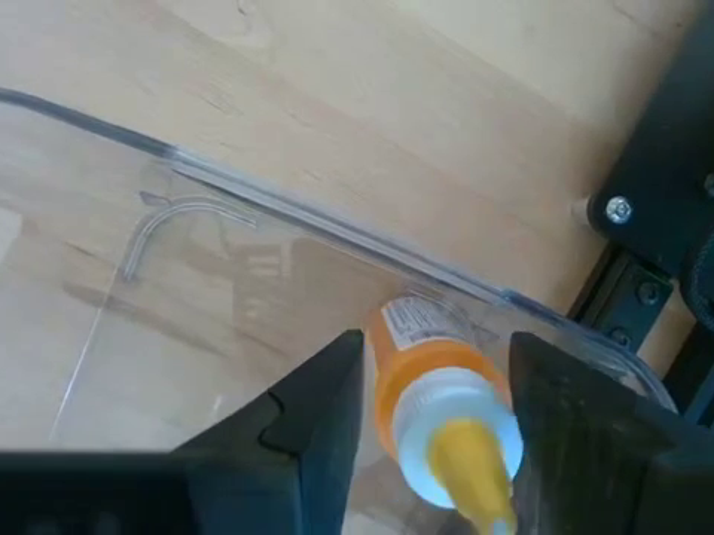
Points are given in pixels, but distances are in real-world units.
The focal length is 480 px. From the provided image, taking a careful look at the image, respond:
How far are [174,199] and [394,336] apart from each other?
0.107m

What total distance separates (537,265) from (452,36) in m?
0.098

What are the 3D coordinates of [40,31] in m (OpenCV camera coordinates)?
(-0.115, -0.086, 0.184)

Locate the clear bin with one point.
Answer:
[103,127]

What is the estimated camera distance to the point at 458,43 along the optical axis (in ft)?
0.613

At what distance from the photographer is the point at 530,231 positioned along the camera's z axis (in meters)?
0.195

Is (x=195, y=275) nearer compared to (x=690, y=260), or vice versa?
(x=690, y=260)

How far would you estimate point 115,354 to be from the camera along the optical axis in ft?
0.650

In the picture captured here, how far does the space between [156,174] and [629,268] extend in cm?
18.5

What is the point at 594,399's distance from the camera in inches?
2.76

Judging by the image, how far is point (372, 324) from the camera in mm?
183

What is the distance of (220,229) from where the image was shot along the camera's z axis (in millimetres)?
193

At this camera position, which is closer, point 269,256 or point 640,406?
point 640,406

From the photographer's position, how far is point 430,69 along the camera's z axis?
18.8 centimetres

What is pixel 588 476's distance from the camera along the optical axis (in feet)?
0.236

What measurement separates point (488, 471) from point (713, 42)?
0.173 metres

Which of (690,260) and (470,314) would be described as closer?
(690,260)

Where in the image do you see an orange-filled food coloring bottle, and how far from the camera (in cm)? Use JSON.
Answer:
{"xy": [429, 370], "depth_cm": 11.0}

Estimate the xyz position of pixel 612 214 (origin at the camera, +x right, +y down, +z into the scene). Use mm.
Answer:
(94, -19, 170)
